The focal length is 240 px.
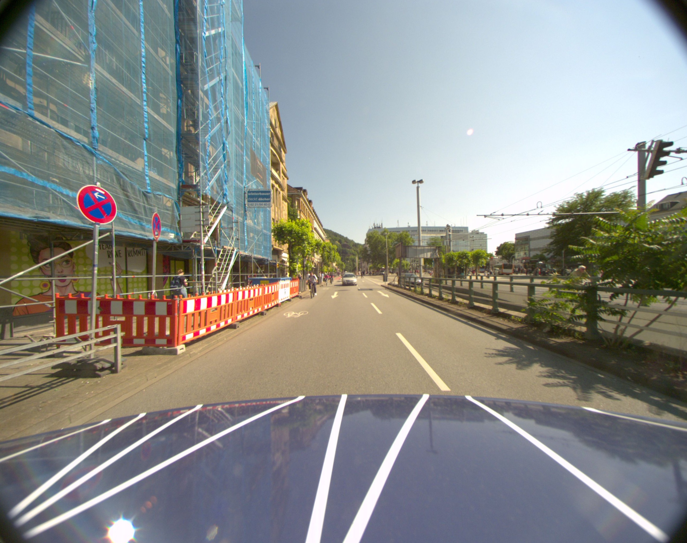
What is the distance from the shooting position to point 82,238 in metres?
5.81

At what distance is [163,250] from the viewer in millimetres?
9320

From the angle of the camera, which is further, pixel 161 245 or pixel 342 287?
pixel 342 287

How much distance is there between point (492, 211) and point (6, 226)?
21261 millimetres

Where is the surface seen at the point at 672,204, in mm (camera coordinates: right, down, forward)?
(71091, -15234, 52370)

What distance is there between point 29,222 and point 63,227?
58 cm

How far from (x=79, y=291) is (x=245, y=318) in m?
5.16

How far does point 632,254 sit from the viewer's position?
4.65 metres

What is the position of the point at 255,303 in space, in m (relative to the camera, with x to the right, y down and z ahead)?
(-3.06, 1.00, 8.25)

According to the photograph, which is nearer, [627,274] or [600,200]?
[627,274]

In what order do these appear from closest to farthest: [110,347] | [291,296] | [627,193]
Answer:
[110,347] → [291,296] → [627,193]

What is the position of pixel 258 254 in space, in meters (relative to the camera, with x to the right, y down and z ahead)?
(-6.01, -1.37, 16.73)

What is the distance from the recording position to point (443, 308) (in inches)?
395

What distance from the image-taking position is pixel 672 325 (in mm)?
6728

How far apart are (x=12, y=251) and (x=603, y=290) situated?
42.8 ft

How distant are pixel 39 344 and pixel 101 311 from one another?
3198 mm

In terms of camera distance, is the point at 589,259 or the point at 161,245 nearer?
the point at 589,259

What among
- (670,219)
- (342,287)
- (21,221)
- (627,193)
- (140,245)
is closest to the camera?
(670,219)

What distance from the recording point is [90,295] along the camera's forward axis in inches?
306

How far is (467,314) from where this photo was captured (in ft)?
27.3

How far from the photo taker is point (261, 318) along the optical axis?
879 centimetres

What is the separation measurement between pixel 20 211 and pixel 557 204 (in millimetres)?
59415

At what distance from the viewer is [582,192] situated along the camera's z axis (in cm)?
4384
